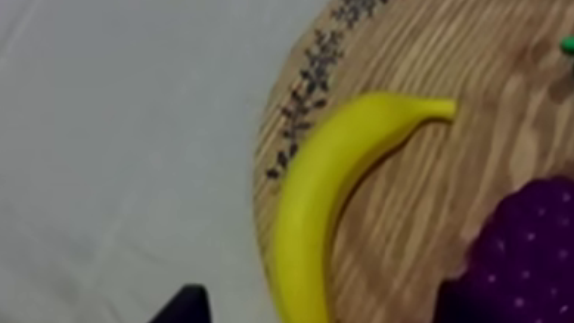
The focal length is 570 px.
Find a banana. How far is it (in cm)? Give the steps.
Pixel: (328, 204)
Edge pixels: (281, 320), (395, 93)
Size in pixels = √((395 − 281)² + (320 − 93)²) = 254 px
Actual size ≈ 13.4 cm
Distance = focal length × actual size ÷ size in pixels = 570 × 13.4 ÷ 254 = 30.1 cm
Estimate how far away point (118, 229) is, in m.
0.371
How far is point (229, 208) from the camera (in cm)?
34.8
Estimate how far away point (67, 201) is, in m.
0.388
